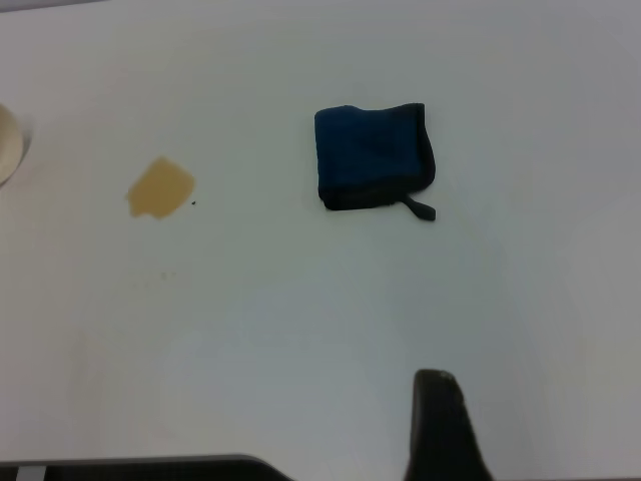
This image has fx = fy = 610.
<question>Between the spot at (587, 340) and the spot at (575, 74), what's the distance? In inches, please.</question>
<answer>11.4</answer>
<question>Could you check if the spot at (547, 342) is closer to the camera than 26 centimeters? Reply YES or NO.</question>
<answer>NO.</answer>
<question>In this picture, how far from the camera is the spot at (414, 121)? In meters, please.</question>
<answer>0.601</answer>
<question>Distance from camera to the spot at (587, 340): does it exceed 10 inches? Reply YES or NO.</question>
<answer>YES.</answer>
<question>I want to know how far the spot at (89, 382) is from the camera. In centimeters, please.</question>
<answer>50.6</answer>
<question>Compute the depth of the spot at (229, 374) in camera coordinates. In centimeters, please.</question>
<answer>49.5</answer>
